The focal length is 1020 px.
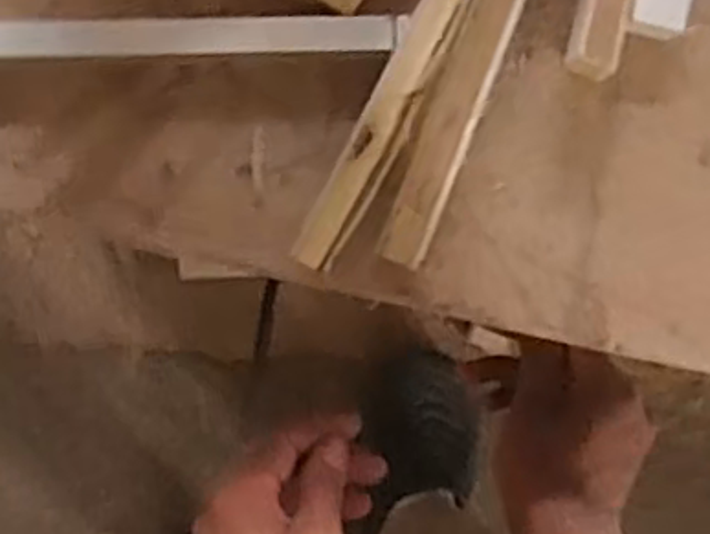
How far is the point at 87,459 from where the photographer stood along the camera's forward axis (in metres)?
1.192

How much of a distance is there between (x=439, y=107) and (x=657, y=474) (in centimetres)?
92.9

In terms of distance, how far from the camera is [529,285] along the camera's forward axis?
0.498m

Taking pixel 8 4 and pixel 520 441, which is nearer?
pixel 8 4

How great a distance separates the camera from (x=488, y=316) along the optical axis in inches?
19.58

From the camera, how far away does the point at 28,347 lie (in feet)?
3.892

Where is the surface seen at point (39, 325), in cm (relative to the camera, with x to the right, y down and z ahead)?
(-37.6, 7.1, 118.6)

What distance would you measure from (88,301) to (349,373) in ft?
1.041

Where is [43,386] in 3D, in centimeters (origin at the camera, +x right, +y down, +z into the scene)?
(-37.1, 14.3, 118.7)

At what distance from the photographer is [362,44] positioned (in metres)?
0.475

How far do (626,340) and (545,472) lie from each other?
0.091 m

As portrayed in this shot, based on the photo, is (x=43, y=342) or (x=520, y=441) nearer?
(x=520, y=441)

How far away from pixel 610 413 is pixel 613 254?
0.100 metres

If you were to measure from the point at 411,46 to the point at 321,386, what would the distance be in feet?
2.531

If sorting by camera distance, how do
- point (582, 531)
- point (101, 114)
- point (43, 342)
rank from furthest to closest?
point (43, 342) > point (582, 531) > point (101, 114)

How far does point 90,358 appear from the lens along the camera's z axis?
3.911ft

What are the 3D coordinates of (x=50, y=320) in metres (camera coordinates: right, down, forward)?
(-0.363, 0.065, 1.189)

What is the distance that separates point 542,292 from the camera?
1.638 ft

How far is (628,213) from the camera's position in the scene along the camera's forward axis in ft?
1.645

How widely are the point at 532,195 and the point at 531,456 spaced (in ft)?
0.484

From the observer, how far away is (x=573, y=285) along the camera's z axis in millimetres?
500

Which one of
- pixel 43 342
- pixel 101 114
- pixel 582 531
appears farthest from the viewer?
pixel 43 342

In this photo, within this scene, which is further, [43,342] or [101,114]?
[43,342]
